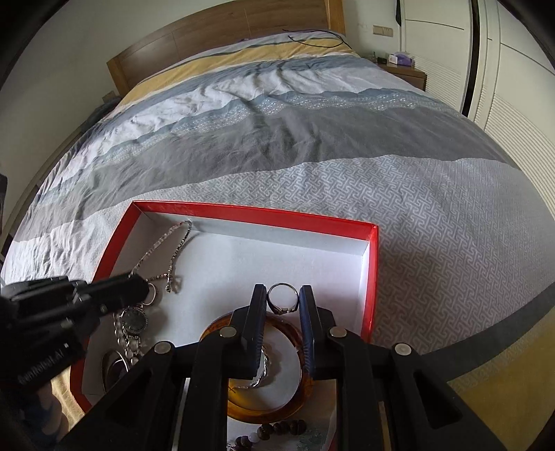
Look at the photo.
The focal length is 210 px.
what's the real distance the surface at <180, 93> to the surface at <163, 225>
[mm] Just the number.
719
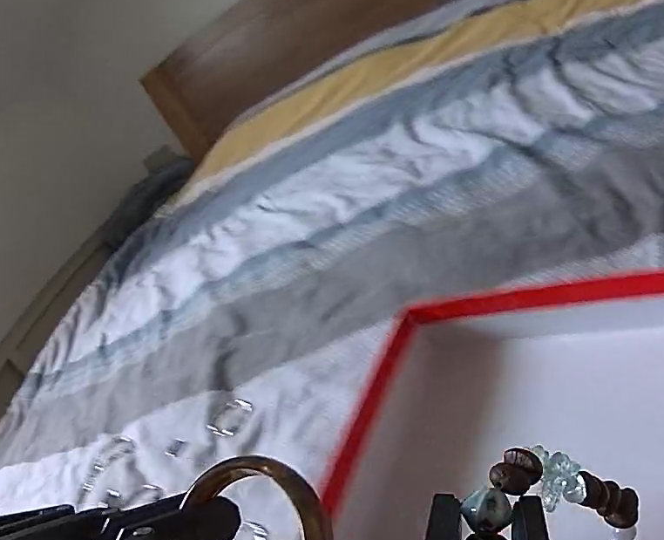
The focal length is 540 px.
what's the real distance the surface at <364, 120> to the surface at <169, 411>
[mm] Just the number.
771
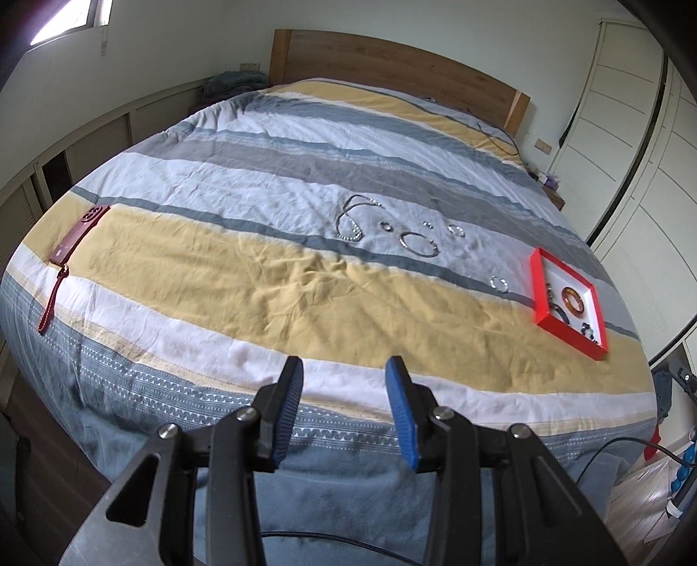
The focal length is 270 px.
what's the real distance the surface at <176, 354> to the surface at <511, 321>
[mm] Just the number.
467
